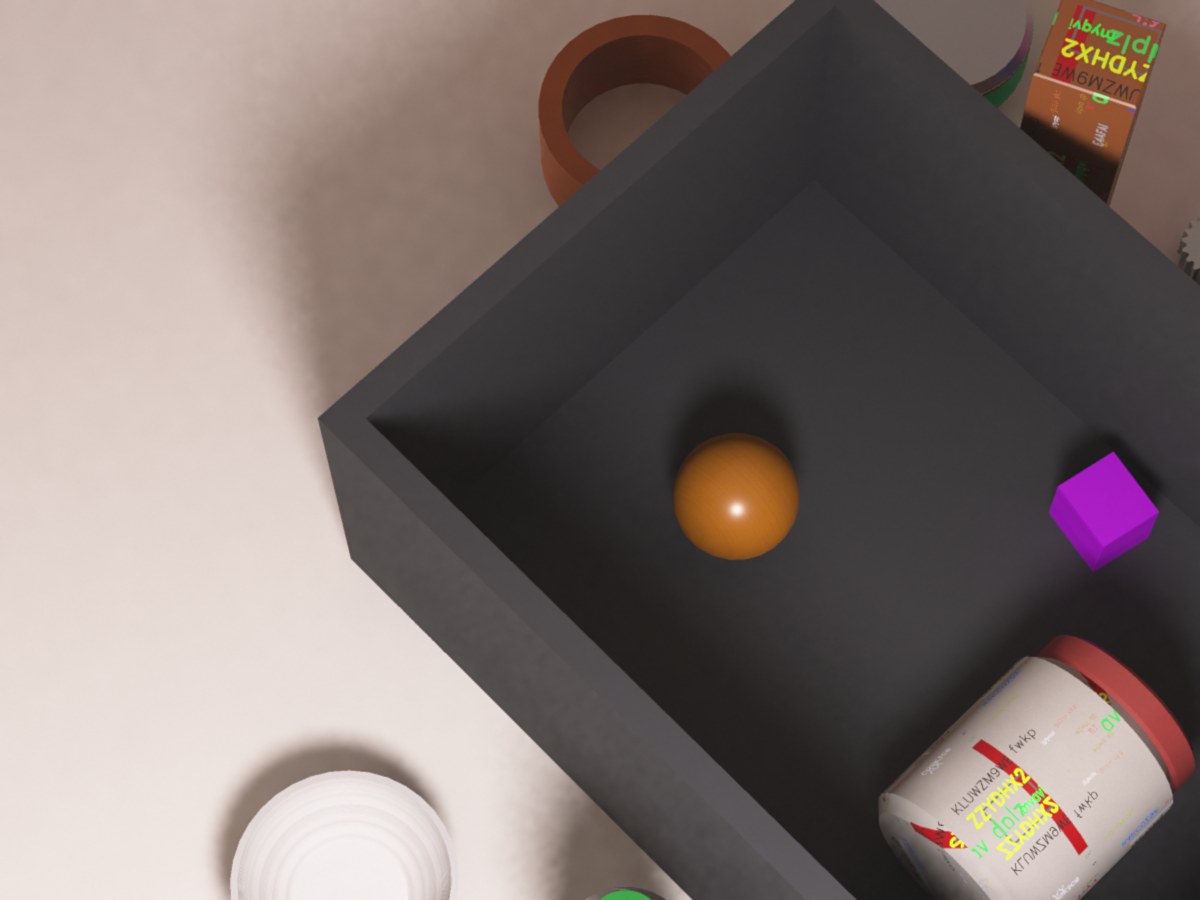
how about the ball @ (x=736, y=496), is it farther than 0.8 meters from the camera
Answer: Yep
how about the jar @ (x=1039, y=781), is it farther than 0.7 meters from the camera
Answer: Yep
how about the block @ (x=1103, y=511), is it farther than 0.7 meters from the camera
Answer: Yep
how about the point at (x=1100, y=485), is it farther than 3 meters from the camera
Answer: Nope
